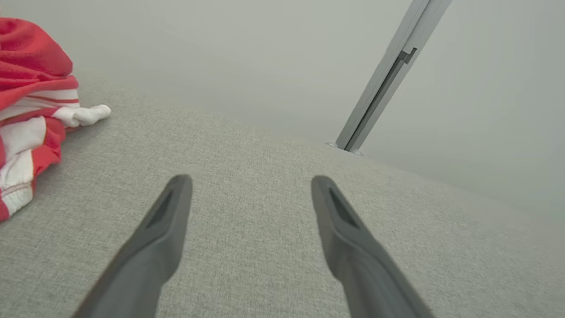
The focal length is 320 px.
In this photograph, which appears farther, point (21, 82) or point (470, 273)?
point (470, 273)

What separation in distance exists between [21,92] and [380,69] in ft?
2.128

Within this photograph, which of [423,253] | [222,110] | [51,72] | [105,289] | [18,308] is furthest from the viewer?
[222,110]

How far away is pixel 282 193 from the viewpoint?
1.021ft

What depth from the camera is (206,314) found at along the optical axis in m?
0.188

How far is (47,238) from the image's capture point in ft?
0.617

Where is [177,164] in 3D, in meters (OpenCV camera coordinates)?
(-0.100, 0.005, 0.293)

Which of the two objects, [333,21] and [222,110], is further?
[222,110]

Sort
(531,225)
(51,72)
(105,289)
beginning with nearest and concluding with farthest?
(105,289) < (51,72) < (531,225)

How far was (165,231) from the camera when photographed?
0.256 feet

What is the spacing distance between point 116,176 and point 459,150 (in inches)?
30.80

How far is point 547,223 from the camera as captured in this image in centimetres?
53.3

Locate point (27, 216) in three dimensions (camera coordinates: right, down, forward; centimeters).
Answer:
(-17.0, 3.9, 19.4)

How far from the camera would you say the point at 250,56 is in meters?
0.674

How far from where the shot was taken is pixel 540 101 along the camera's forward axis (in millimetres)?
721

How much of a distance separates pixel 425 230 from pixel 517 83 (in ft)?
1.805

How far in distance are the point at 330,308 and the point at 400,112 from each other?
0.609 m

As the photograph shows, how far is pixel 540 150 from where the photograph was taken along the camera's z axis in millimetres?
782

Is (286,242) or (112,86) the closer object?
(286,242)

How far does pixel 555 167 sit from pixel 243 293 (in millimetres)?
930

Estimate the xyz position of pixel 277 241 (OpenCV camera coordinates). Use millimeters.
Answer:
(-5, 68, 257)

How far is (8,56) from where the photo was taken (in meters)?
0.204

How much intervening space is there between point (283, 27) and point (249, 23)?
7.0cm
